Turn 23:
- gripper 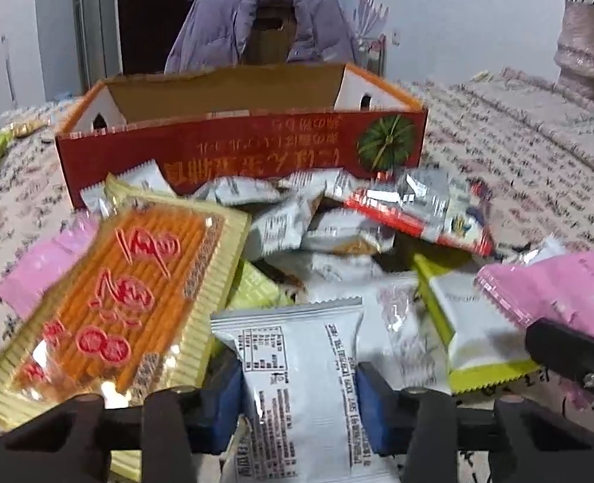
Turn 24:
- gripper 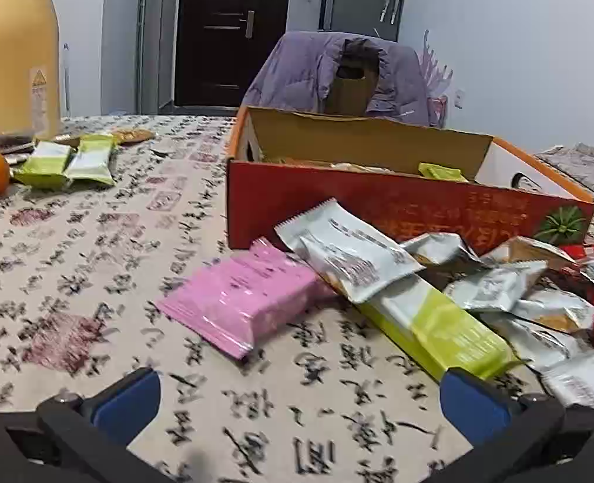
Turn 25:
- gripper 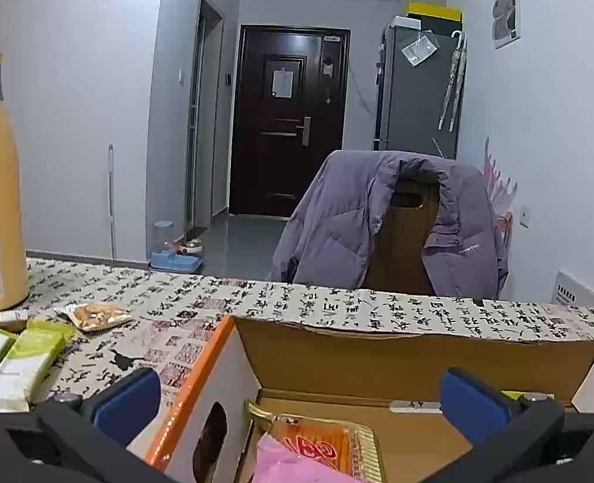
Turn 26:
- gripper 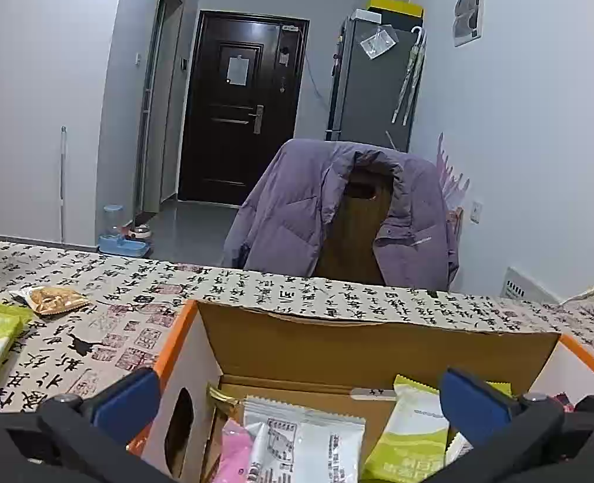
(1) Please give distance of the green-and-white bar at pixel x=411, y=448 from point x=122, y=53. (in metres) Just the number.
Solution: 2.904
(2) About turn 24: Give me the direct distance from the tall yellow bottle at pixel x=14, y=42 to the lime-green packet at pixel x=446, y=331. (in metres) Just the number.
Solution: 0.625
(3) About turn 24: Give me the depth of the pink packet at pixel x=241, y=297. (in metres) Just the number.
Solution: 0.243
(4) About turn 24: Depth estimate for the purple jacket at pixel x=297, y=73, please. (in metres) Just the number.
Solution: 1.265
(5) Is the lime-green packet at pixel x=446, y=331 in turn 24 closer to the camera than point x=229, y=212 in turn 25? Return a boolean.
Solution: True
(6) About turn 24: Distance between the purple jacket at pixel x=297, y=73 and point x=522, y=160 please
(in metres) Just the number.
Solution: 0.938
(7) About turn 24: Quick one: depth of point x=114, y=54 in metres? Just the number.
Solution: 2.702
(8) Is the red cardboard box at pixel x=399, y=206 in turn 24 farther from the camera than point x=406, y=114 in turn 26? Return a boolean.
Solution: False
